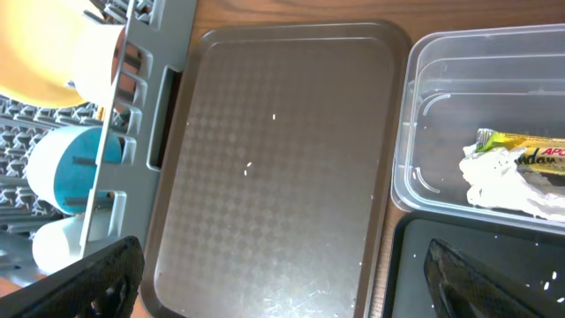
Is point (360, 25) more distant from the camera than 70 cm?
No
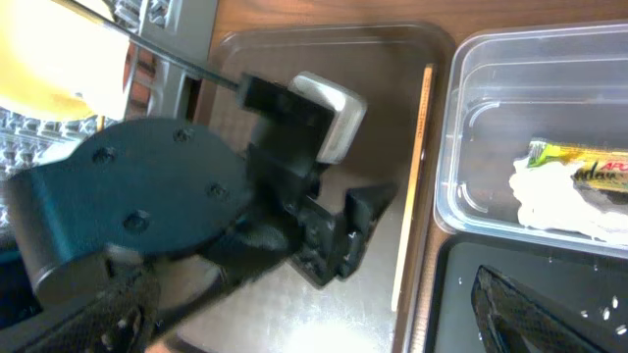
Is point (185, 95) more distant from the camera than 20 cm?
Yes
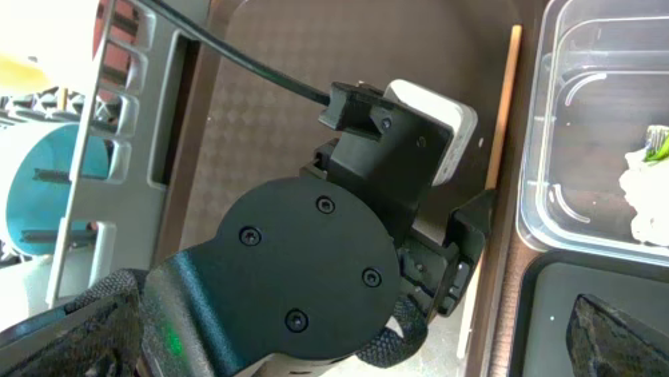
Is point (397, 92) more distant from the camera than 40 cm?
No
